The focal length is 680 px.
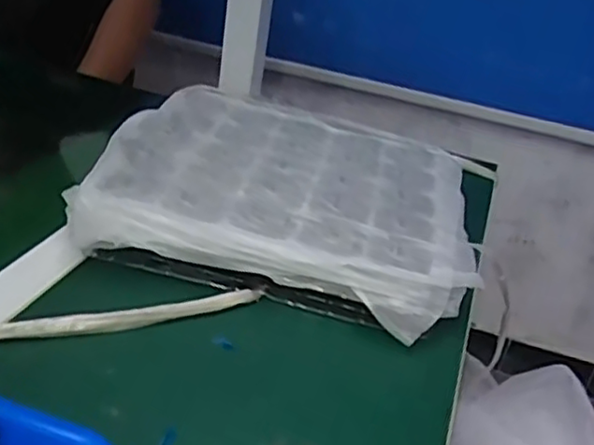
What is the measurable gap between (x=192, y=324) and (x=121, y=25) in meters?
0.82

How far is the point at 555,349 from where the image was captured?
122.4 cm

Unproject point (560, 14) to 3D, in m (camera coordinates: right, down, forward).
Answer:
(0.286, -0.226, 0.732)

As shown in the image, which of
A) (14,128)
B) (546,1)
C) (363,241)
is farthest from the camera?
(14,128)

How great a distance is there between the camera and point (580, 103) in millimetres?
895

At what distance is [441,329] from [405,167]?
0.17m

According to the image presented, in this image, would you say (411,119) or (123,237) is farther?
(411,119)

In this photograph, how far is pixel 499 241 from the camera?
115.0cm

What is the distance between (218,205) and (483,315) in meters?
0.84

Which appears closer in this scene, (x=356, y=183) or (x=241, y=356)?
(x=241, y=356)

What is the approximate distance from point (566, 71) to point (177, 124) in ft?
1.70

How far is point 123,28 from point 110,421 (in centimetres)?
89.6

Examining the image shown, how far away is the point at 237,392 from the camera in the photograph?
1.368 feet

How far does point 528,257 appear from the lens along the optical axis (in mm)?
1142

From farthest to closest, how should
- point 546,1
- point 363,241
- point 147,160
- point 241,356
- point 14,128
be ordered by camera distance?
point 14,128 → point 546,1 → point 147,160 → point 363,241 → point 241,356

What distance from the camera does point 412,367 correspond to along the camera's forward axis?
18.20 inches

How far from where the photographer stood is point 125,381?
0.40m

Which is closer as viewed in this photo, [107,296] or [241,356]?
[241,356]

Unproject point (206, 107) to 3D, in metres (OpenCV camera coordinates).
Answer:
(-0.087, -0.109, 0.644)

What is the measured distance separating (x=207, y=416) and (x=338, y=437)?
7.9cm

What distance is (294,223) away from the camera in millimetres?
502

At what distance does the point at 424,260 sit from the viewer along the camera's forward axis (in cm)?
48.6

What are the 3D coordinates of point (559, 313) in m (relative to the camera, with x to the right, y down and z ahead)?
(0.460, 0.160, 1.182)
